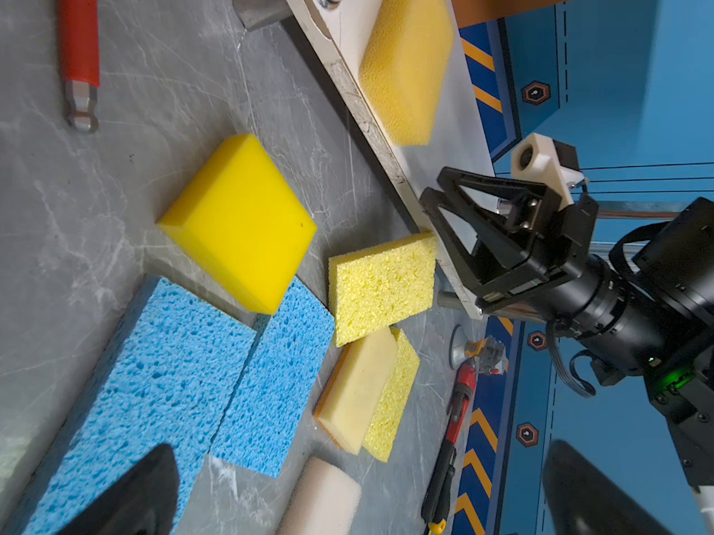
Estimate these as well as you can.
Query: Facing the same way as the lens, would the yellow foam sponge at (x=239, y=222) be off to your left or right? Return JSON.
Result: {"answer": "left"}
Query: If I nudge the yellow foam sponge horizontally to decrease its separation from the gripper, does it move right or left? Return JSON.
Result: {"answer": "right"}
